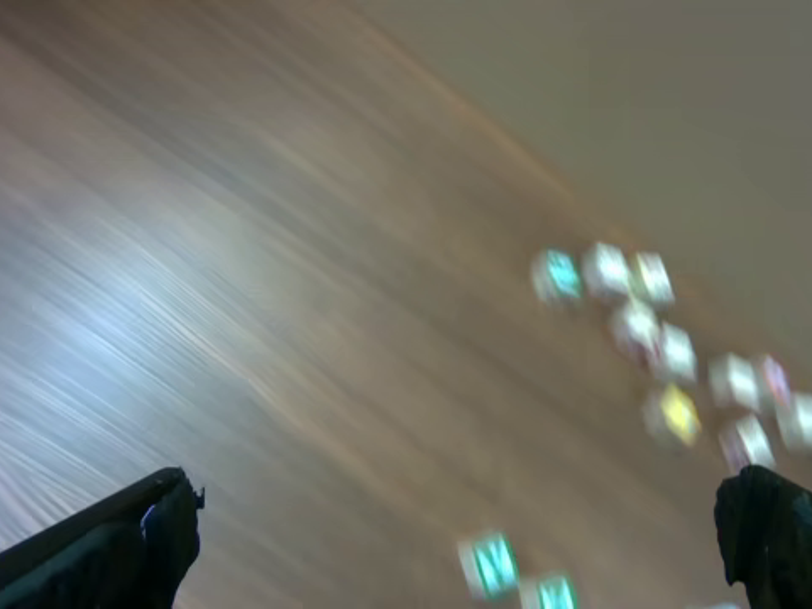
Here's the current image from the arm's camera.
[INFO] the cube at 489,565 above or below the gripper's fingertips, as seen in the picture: below
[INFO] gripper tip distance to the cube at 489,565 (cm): 36
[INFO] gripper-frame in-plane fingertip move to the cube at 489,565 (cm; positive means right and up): [2, -29]
